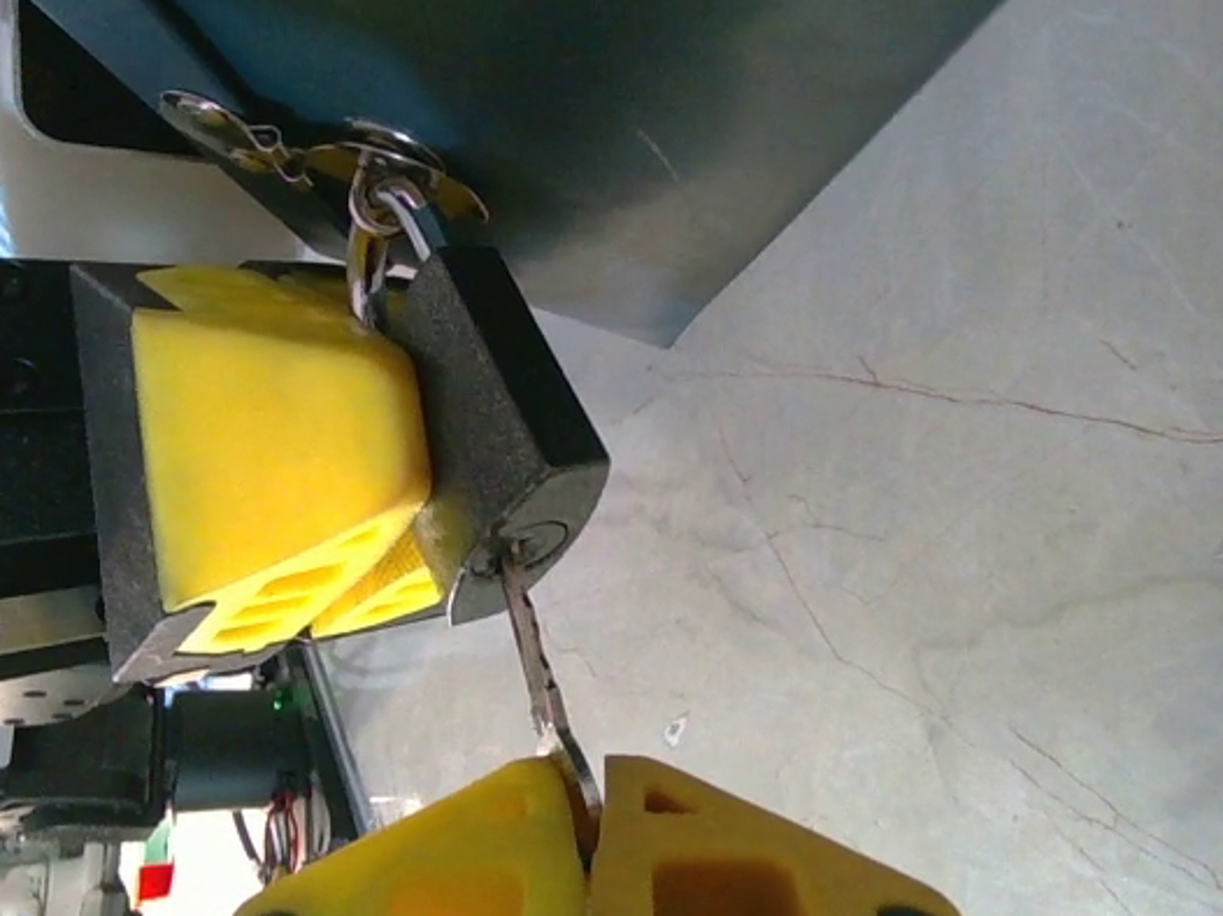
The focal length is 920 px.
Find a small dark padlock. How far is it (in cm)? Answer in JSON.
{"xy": [521, 463], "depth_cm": 8.4}
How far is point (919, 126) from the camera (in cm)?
16.3
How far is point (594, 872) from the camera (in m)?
0.068
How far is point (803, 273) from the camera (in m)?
0.187
